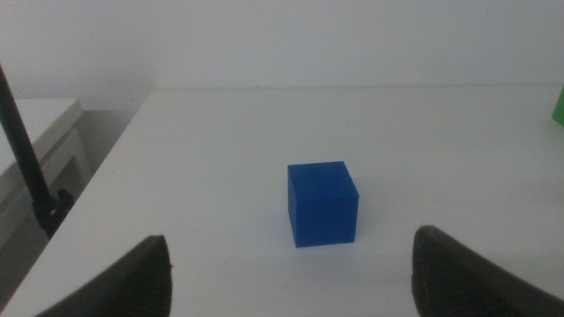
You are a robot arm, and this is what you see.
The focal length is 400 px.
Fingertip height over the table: 151mm
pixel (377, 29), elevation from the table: 92mm
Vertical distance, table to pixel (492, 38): 75mm
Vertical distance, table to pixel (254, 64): 42mm
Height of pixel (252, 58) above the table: 53mm
